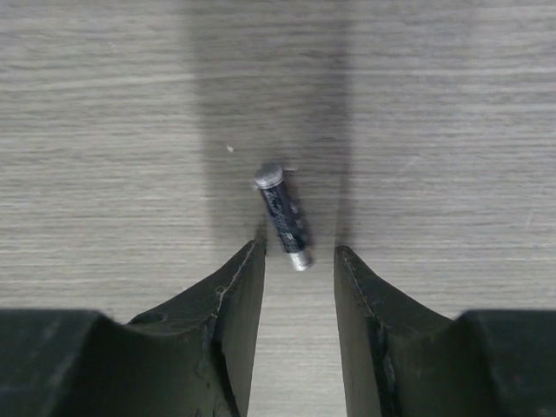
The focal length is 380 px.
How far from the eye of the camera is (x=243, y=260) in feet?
0.40

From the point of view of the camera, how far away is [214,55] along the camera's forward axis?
4.61 inches

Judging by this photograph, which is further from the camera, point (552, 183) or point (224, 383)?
point (552, 183)

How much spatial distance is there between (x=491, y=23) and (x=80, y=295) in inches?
7.58

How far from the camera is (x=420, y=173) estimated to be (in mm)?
129

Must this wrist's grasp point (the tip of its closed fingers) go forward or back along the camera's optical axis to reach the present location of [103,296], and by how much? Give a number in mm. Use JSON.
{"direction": "forward", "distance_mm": 27}

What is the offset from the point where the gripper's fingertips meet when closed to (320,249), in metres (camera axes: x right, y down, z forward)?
(0.009, -0.001, 0.001)

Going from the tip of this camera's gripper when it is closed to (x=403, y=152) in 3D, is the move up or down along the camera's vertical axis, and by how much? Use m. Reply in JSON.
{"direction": "up", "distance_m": 0.037}

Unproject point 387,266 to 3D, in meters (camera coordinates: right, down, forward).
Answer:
(0.045, 0.024, 0.152)

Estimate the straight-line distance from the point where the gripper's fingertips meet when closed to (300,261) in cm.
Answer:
0.4

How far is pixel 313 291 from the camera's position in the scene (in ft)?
0.53

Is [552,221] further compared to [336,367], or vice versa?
[336,367]

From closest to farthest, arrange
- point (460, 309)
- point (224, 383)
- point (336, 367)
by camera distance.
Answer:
1. point (224, 383)
2. point (460, 309)
3. point (336, 367)

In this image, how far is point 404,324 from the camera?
0.07 meters

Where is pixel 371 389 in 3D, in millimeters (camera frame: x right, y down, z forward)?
(16, 32, 65)

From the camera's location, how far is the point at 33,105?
0.433ft

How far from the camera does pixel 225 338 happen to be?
0.07 meters

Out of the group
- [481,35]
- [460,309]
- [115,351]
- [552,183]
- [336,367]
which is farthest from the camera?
[336,367]

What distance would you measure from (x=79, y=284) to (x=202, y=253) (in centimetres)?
6.2

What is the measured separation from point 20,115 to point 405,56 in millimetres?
129

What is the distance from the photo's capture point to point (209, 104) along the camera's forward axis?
125 millimetres

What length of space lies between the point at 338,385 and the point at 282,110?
0.481 ft

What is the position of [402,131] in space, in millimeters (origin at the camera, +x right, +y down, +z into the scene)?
(42, -26, 123)

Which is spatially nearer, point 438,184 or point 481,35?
point 481,35

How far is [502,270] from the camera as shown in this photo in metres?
0.15

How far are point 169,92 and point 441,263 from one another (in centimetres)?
12.1

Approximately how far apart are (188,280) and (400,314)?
109 mm
